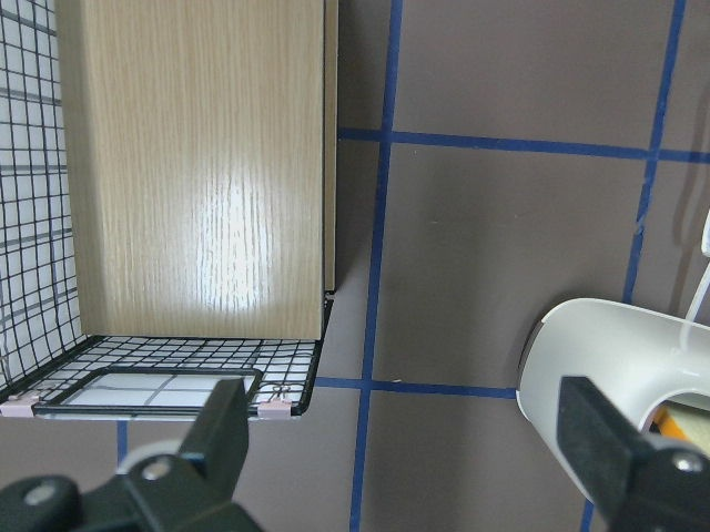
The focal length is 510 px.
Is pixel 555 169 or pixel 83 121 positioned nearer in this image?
pixel 83 121

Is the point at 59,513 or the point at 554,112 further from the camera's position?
the point at 554,112

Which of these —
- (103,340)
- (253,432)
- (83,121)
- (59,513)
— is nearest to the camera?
(59,513)

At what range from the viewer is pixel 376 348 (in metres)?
0.494

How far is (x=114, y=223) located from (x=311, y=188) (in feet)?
0.504

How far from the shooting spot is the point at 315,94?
1.293ft

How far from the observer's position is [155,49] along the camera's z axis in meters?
0.378

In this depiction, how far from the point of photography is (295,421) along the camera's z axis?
0.505 m

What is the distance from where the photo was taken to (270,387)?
1.106 feet

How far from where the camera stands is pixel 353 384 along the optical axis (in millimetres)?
500

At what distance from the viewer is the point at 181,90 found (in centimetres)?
38.2

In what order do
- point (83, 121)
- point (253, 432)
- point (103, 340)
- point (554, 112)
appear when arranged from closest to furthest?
1. point (83, 121)
2. point (103, 340)
3. point (554, 112)
4. point (253, 432)

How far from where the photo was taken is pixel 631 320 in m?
0.458

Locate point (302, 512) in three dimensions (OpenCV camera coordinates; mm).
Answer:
(-58, 250, 518)

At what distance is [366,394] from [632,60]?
39.4 centimetres

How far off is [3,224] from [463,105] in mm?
389

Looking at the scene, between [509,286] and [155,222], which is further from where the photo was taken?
[509,286]

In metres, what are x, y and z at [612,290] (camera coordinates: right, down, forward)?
(0.239, 0.025, 0.485)

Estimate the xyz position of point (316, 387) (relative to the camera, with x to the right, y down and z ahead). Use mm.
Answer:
(-42, 120, 501)

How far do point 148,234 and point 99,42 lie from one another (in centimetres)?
14.5

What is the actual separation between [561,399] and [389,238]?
343 millimetres

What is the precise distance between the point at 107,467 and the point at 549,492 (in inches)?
17.48

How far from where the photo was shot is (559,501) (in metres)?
0.516
